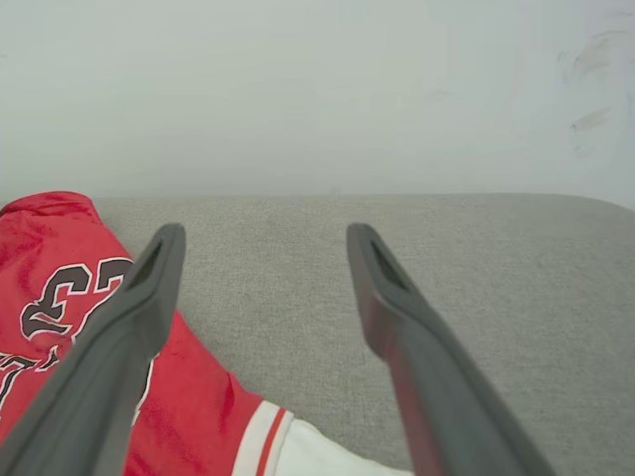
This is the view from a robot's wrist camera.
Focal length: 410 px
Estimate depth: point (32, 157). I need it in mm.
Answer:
641
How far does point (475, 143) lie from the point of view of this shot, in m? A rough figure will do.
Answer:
0.63
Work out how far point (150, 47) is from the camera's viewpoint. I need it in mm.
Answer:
544
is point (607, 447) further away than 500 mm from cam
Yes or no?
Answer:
no
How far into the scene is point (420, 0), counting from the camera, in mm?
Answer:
522
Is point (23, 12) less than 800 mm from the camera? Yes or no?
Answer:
yes
